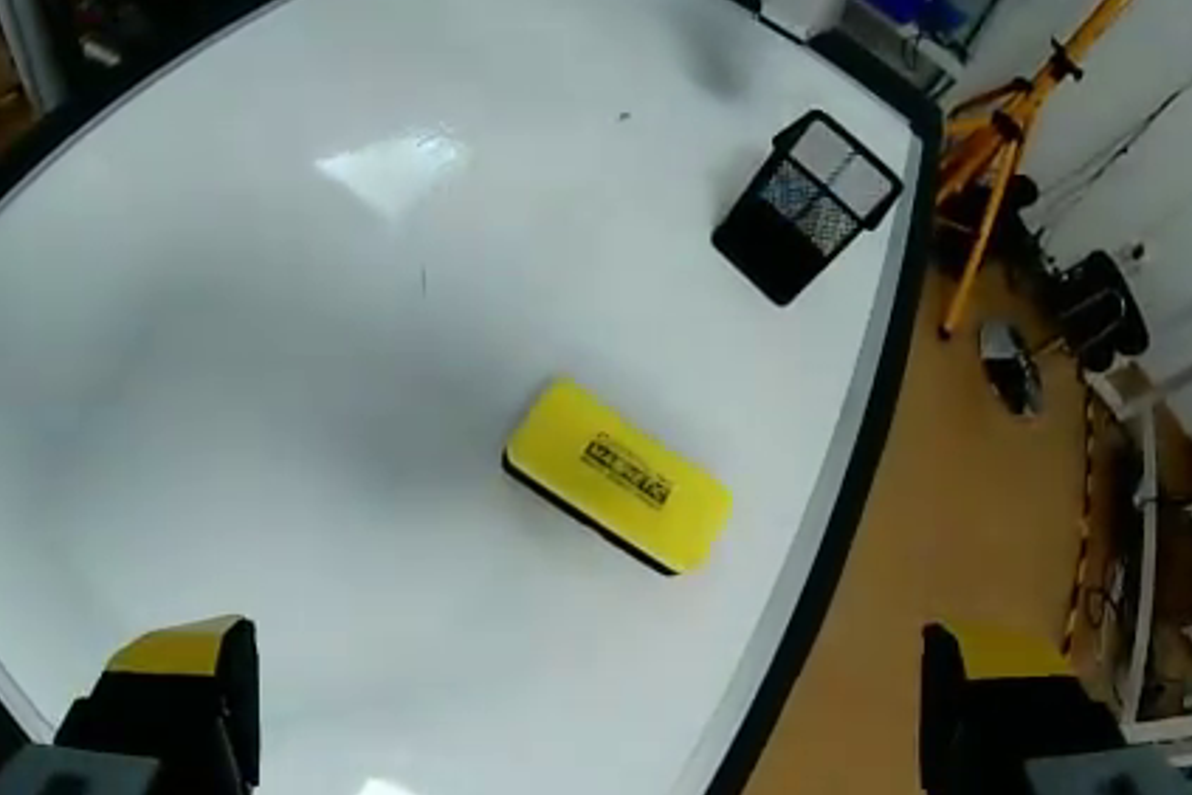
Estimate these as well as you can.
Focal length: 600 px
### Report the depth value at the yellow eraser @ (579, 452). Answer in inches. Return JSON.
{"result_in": 11.0}

